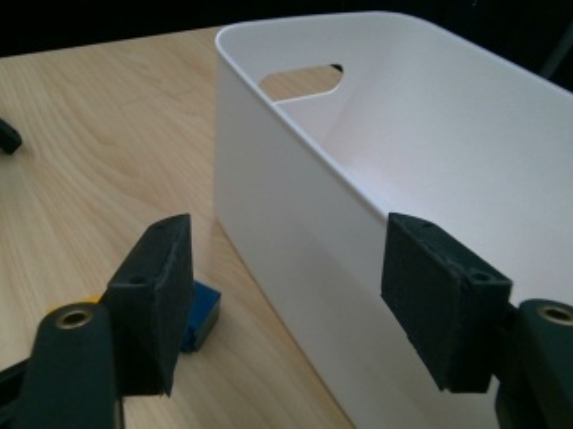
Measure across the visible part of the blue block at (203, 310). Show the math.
True size ≈ 4.0 cm
Edge pixels: (196, 351), (208, 286)
Apparent size = √((208 − 196)² + (351 − 286)²) = 66 px
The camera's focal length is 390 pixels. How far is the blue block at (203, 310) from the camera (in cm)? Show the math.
Depth = focal length × true size / apparent size = 390 × 4.0 / 66 = 23.6 cm
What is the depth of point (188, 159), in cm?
37.5
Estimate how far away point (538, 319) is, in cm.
6.4
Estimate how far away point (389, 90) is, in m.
0.322
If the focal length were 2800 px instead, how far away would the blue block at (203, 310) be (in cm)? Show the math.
Depth = focal length × true size / apparent size = 2800 × 4.0 / 66 = 169.7 cm
